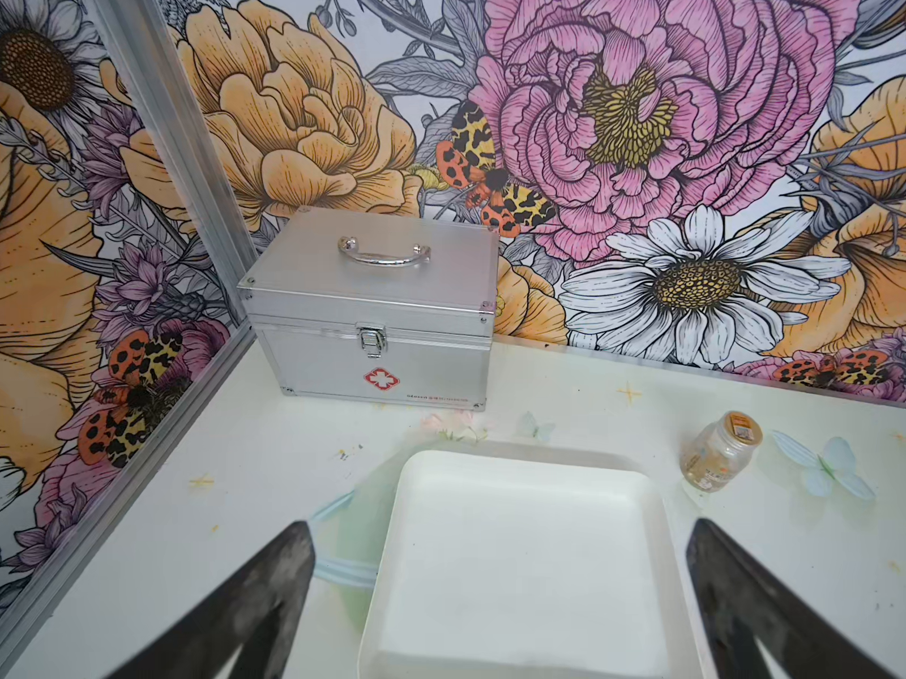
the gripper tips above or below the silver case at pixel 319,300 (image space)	Below.
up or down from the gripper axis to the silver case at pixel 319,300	Down.
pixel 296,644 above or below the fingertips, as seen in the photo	Below.
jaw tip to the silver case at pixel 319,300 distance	34.5cm.
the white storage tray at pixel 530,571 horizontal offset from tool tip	Right: 2.4cm.
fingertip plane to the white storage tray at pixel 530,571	16.9cm.
